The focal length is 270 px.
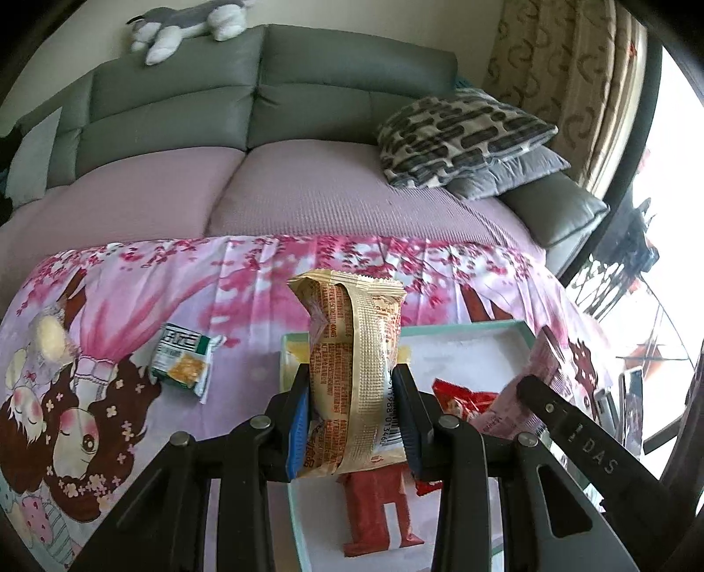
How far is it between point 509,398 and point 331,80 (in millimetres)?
1009

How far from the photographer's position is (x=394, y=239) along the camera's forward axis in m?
0.41

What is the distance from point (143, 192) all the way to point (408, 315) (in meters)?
0.60

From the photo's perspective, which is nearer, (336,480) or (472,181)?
(336,480)

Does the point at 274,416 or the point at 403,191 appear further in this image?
the point at 403,191

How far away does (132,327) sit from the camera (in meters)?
0.23

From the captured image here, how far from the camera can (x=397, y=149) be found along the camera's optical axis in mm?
523

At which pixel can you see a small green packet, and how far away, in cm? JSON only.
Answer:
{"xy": [184, 363], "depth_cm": 19.9}

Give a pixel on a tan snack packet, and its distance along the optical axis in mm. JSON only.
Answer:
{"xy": [352, 374], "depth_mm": 96}

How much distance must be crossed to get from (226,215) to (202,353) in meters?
0.31

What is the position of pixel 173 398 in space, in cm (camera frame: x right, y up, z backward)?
(-16.1, -8.7, -19.6)

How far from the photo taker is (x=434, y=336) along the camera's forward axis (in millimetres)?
278

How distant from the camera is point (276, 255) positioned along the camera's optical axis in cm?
34.3

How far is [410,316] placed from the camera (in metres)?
0.31

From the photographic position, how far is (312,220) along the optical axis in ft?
1.38

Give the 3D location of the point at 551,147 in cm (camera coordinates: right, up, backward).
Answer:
(74.0, 57.3, -66.2)

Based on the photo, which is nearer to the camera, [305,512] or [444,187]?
[305,512]

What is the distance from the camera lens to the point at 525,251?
0.53m

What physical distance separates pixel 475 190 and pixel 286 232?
0.44 metres
